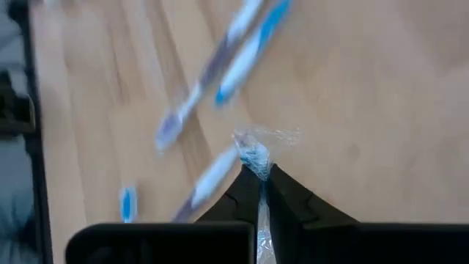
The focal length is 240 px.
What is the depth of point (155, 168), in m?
0.214
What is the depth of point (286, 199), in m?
0.070
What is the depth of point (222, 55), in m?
0.218
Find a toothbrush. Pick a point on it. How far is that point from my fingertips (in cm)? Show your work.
Where the fingertips would meet: pixel (258, 173), depth ≈ 10.9 cm
Toothbrush: pixel (243, 63), depth ≈ 20.6 cm
Ahead = object depth - fingertip depth = 20.6 - 10.9 = 9.7 cm
Right of the fingertips ≈ -0.3 cm
Down from the fingertips ≈ -7.9 cm
Total distance = √(ahead² + right² + down²) = √(9.7² + (-0.3)² + (-7.9)²) = 12.5 cm
